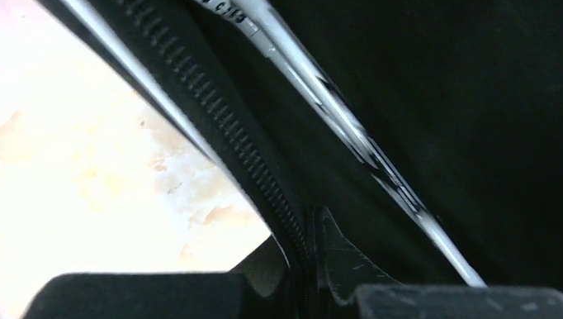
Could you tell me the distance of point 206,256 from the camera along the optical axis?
0.242m

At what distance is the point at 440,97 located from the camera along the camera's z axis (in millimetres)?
234

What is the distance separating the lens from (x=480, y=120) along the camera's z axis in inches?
9.34

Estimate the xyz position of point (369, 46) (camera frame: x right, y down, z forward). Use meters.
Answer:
(0.056, -0.072, 0.225)

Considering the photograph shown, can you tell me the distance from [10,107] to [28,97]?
0.036ft

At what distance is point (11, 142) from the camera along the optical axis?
0.705 feet

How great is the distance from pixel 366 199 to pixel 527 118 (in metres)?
0.128

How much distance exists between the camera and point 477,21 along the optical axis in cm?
22.6

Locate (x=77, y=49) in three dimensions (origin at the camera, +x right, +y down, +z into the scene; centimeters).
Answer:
(-12.0, -6.4, 22.0)

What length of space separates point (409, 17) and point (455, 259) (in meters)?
0.168

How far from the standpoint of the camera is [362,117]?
0.231 m

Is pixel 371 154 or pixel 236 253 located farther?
pixel 236 253

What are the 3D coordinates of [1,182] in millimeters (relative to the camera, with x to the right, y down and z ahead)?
(-160, 13, 215)

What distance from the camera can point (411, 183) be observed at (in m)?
0.240

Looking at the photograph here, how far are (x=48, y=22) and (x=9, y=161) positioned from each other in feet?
0.272

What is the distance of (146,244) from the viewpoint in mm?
234

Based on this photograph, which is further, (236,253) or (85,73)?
(236,253)

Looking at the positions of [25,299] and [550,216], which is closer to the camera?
[25,299]

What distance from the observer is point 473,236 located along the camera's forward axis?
246mm

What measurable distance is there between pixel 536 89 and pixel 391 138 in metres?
0.109

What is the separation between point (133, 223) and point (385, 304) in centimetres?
22.4
